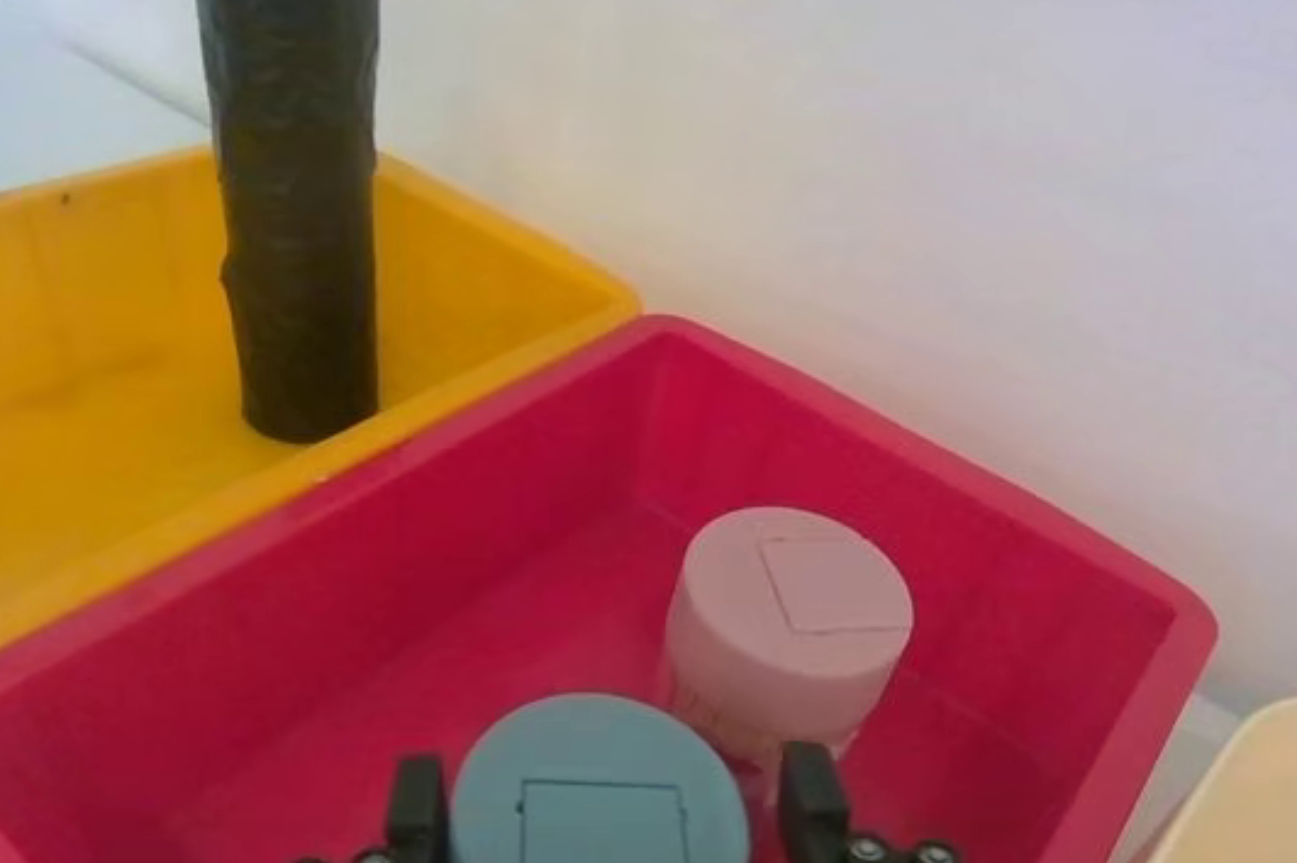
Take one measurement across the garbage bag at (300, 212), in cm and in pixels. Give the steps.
Actual size ≈ 4.2 cm
Opposite edges: (225, 212), (371, 212)
Apparent size = 371 − 225 = 146 px
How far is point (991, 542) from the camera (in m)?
0.25
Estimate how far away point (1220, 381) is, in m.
0.26
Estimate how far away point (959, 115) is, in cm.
27.2
